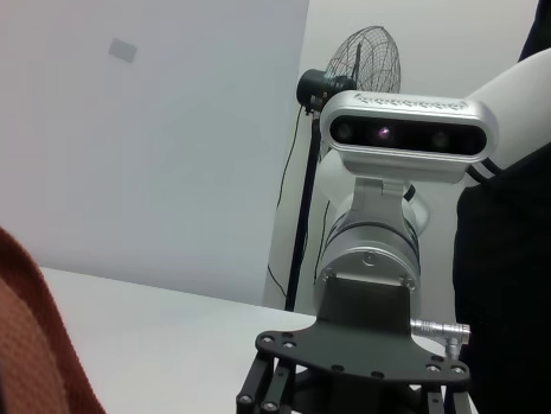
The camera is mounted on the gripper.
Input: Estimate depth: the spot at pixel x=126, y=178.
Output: I'd say 87 cm.
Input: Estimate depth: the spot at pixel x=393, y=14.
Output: I'd say 199 cm.
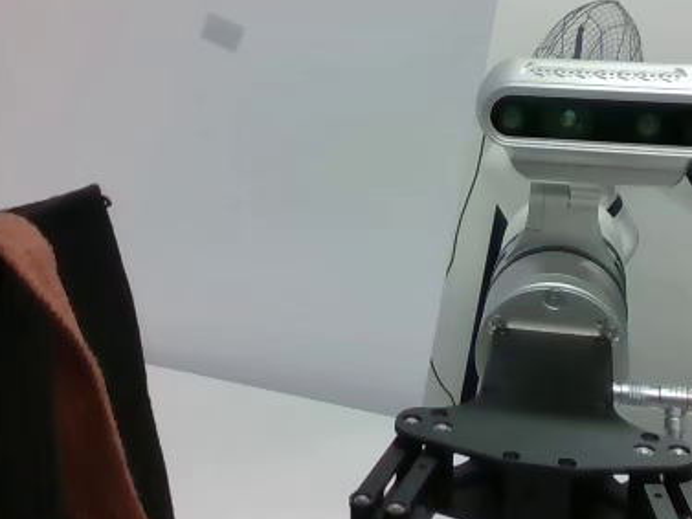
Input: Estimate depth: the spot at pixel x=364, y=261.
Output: I'd say 90 cm.
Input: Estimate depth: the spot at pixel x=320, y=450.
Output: I'd say 80 cm.
